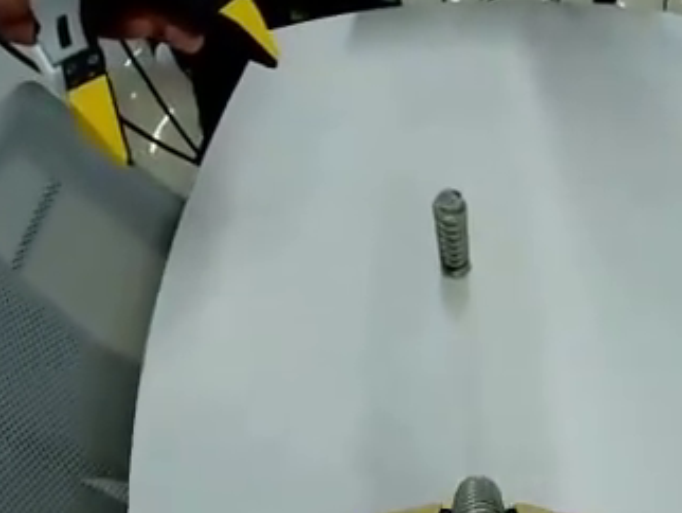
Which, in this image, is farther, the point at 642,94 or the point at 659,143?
the point at 642,94

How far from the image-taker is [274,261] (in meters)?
0.282

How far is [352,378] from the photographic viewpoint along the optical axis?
0.225 meters

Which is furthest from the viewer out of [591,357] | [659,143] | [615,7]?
[615,7]

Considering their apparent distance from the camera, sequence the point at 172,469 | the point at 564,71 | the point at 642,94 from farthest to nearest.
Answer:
the point at 564,71 → the point at 642,94 → the point at 172,469

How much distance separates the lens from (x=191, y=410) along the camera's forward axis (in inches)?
9.50

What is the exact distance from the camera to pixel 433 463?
0.190m

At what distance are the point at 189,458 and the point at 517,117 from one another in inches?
12.40

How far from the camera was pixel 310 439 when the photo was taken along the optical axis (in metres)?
0.213

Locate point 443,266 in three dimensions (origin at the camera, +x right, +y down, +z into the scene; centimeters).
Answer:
(5.7, 0.5, 24.4)

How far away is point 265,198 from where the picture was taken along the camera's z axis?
318 mm

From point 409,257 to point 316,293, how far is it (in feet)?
0.189

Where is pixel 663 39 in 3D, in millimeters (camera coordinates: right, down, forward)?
(313, -248, 343)

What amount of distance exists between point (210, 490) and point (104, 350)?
130mm

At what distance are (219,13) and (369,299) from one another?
0.182 metres

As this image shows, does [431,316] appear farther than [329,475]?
Yes

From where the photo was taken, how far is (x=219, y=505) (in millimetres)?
206

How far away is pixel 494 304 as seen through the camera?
0.226 m

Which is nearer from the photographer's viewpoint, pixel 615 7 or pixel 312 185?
pixel 312 185

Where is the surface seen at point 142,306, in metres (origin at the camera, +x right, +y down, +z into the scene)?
(-0.148, 0.031, 0.307)

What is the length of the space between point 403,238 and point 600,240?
0.118 metres

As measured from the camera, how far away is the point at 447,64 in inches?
14.35

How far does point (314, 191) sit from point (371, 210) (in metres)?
0.048
